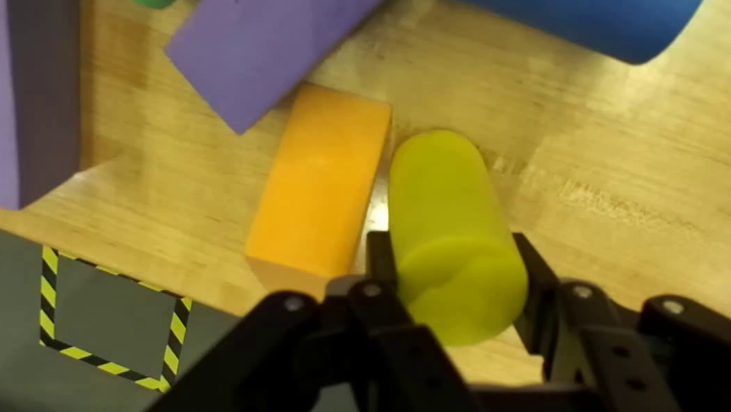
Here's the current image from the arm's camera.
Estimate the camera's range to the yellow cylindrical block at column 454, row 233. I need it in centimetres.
The depth is 13.5 centimeters.
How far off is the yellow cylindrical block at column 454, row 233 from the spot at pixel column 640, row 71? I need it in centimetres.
About 10.3 centimeters apart.
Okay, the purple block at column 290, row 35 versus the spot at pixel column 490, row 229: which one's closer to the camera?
The spot at pixel column 490, row 229 is closer to the camera.
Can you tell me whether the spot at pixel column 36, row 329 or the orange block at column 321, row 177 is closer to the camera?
The orange block at column 321, row 177 is the nearer one.
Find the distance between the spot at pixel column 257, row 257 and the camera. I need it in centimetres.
16.0 centimeters.
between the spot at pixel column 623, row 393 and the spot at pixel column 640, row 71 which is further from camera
The spot at pixel column 640, row 71 is farther.
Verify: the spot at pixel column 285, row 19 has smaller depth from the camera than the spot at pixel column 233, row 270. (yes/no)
Yes.
